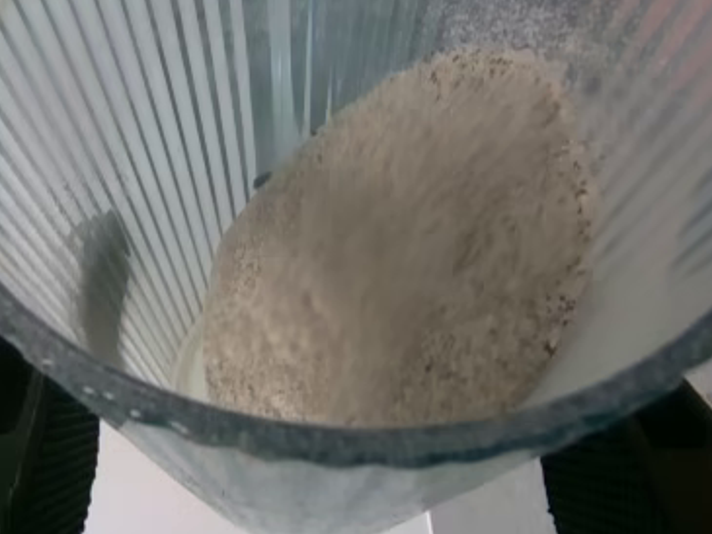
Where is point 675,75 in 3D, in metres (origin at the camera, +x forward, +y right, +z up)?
(0.098, 0.045, 0.027)

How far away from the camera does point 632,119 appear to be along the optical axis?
0.107 m

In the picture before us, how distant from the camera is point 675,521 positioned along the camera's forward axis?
7.5 cm

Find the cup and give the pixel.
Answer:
[129, 176]

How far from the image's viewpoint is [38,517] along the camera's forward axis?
0.072 meters

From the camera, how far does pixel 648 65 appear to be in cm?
10.3

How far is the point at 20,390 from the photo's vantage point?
0.080 metres

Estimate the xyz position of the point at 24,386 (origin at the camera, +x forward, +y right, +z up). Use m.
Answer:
(0.081, -0.046, -0.017)

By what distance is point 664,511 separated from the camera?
0.077 meters

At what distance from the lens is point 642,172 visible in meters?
0.105

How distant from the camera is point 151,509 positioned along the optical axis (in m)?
0.552

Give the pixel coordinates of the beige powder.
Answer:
(420, 254)
